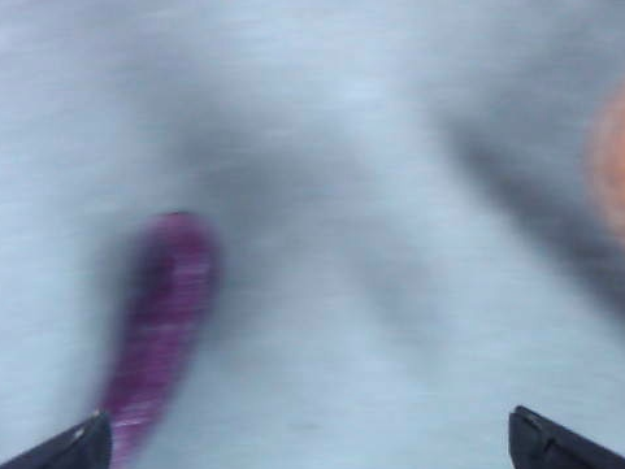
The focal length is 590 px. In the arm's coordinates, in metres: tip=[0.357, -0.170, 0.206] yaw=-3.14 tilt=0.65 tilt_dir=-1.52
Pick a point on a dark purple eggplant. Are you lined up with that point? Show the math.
Dark purple eggplant: at (156, 328)
Going straight down, the gripper lands at: (327, 461)
Error right in the picture ≈ -0.086 m
Error up in the picture ≈ 0.066 m
Picture right, in the arm's axes = (cos(yaw), sin(yaw)) = (cos(-3.14), sin(-3.14)) = (-1.000, -0.002)
Picture up, in the arm's axes = (-sin(yaw), cos(yaw)) = (0.002, -1.000)
Move = error right · picture right + error up · picture up = -0.086 · (-1.000, -0.002) + 0.066 · (0.002, -1.000) = (0.086, -0.066) m
New position = tip + move = (0.357, -0.170) + (0.086, -0.066) = (0.443, -0.236) m
Length of the move = √(0.086² + (-0.066)²) = 0.108 m
Lined up (within 0.02 m)? 0.108 ≥ 0.02, so no
